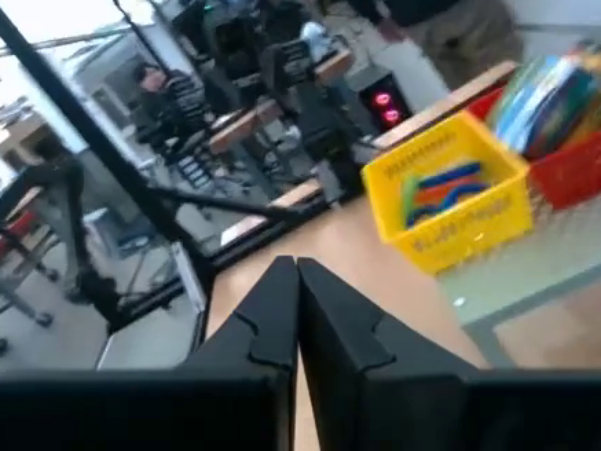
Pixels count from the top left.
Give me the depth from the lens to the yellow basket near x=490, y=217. Roughly 33.5 cm.
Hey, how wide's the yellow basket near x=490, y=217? Close to 11.5 cm.
